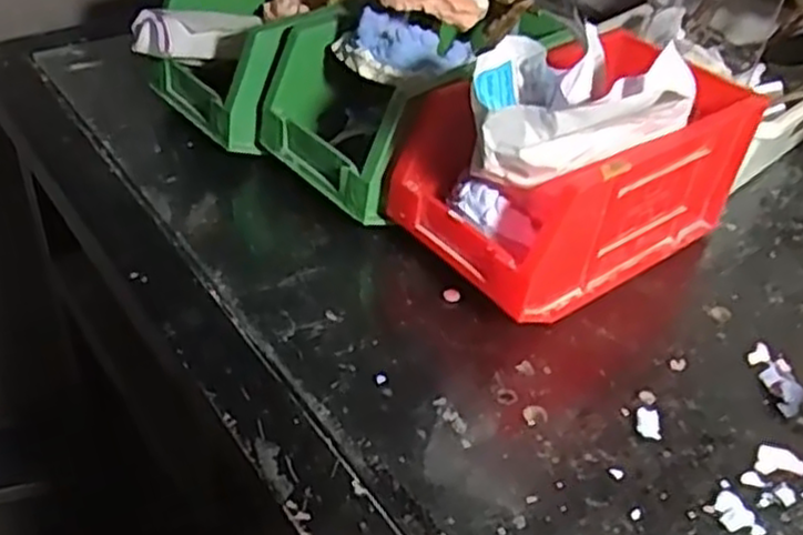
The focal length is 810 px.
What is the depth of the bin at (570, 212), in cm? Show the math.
Opposite edges: (424, 97), (708, 234)
True size ≈ 17.0 cm
Apparent size = √((708 − 424)² + (234 − 97)²) = 315 px
Depth = focal length × true size ÷ apparent size = 810 × 17.0 ÷ 315 = 43.7 cm
